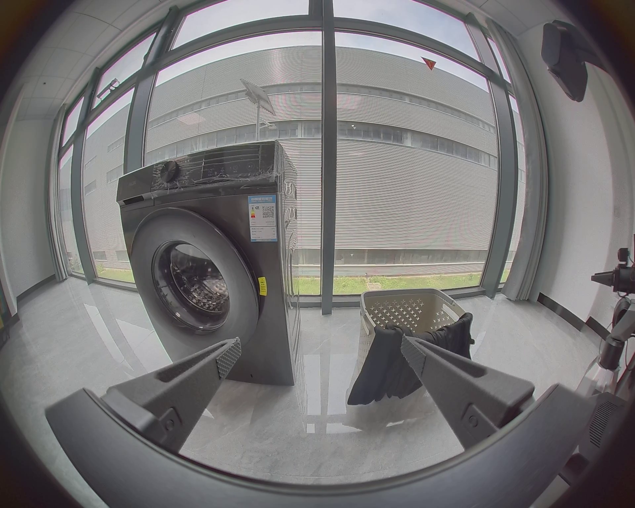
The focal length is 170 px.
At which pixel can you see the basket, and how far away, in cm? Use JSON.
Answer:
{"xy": [410, 310], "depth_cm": 68.4}

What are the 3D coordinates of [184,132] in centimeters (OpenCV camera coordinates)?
(-91.3, -83.9, 84.0)

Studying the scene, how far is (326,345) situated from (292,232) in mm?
602

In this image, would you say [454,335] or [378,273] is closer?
[454,335]

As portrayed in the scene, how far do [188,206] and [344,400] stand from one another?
821mm

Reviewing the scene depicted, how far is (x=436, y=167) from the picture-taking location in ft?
3.067

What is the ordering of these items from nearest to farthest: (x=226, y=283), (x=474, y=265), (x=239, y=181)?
(x=239, y=181)
(x=226, y=283)
(x=474, y=265)

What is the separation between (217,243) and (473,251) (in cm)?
170.6

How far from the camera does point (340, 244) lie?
1.091 metres

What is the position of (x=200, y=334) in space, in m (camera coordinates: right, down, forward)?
(-0.405, 0.280, 0.491)

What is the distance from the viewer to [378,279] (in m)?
1.173

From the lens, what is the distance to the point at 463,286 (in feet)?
4.002

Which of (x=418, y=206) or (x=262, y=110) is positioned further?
(x=418, y=206)

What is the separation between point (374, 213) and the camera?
1032 millimetres

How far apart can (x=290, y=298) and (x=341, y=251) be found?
63.8cm

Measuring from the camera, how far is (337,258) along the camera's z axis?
1.122m

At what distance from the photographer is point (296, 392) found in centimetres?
55.7

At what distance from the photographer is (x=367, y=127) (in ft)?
2.844
